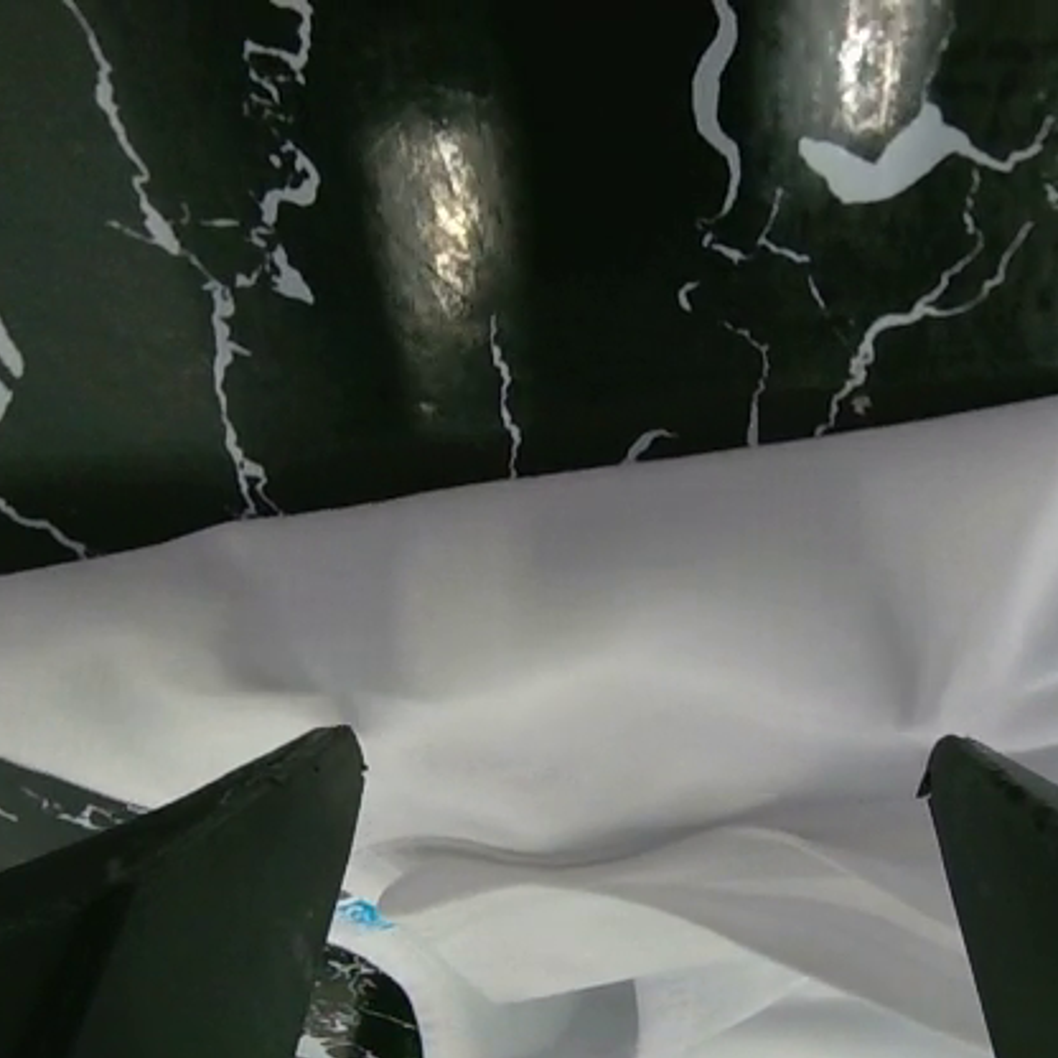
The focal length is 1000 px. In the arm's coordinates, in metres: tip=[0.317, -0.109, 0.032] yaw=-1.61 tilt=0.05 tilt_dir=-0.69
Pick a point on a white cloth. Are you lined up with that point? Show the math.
White cloth: at (647, 698)
Going straight down, the gripper lands at: (646, 714)
Gap right in the picture ≈ 0.000 m
Gap up in the picture ≈ 0.004 m
Picture right, in the arm's axes = (cos(yaw), sin(yaw)) = (cos(-1.61), sin(-1.61)) = (-0.039, -0.999)
Picture up, in the arm's axes = (-sin(yaw), cos(yaw)) = (0.999, -0.039)
Move = gap right * picture right + gap up * picture up = 0.000 * (-0.039, -0.999) + 0.004 * (0.999, -0.039) = (0.004, 0.000) m
Goal = tip + move = (0.317, -0.109) + (0.004, 0.000) = (0.321, -0.109) m
Distance to move = sqrt(0.004^2 + 0.000^2) = 0.004 m
Lined up (within 0.02 m)? 0.004 < 0.02, so yes
